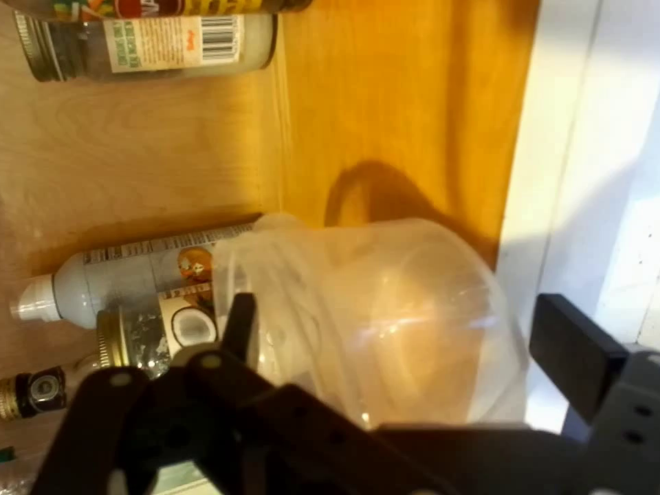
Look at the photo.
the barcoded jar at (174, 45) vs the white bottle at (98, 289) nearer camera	The barcoded jar.
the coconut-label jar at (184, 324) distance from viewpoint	302 millimeters.
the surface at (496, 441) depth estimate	94 millimeters.
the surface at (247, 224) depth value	394 millimeters.
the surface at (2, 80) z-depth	314 millimeters.
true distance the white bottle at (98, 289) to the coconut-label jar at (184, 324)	77 millimeters.
